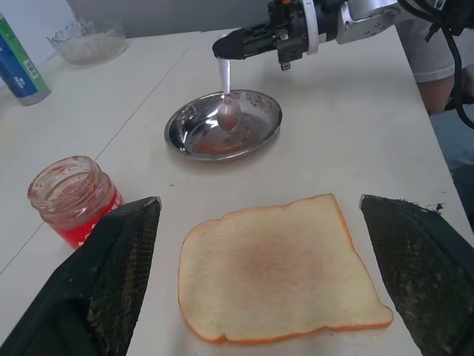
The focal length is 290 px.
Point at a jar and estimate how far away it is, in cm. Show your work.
Location: (71, 194)
Endpoints: (46, 223), (100, 170)
Apparent size = √((100 − 46)² + (223 − 170)²) = 76 px
Physical size ≈ 5.5 cm
Depth = focal length × physical size / apparent size = 290 × 5.5 / 76 = 21.0 cm
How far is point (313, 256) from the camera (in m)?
0.214
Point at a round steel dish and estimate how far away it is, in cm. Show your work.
Location: (193, 133)
Endpoints: (165, 133), (281, 118)
Apparent size = √((281 − 165)² + (133 − 118)²) = 117 px
Physical size ≈ 13.5 cm
Depth = focal length × physical size / apparent size = 290 × 13.5 / 117 = 33.5 cm
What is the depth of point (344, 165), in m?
0.286
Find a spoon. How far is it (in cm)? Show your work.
Location: (229, 114)
Endpoints: (229, 60), (229, 131)
Apparent size = 131 − 60 = 71 px
Physical size ≈ 8.4 cm
Depth = focal length × physical size / apparent size = 290 × 8.4 / 71 = 34.3 cm
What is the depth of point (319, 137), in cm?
32.2
